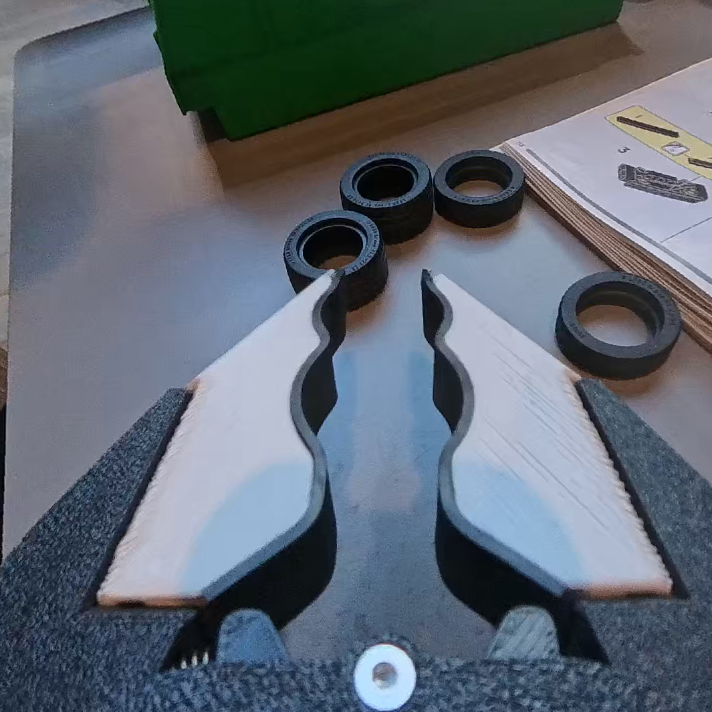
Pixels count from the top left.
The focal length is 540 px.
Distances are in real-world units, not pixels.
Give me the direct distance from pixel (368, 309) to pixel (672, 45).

264mm.

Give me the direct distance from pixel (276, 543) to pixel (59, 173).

341mm.

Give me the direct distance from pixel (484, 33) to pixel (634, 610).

333mm.

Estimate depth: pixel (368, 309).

232mm.

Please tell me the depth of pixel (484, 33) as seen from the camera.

307mm.

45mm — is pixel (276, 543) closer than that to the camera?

No.

